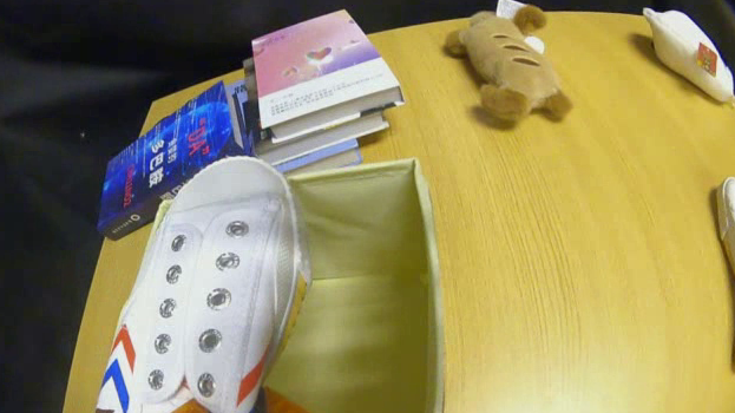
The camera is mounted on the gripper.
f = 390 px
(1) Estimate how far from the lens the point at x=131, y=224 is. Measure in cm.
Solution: 47.7
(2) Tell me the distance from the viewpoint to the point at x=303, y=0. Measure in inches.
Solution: 24.2
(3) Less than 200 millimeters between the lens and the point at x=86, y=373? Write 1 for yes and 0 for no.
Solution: 0
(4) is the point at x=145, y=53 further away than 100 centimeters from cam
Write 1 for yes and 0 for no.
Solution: 0
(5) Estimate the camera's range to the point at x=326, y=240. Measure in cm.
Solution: 31.8
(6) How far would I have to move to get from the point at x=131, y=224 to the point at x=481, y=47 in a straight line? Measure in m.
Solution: 0.568
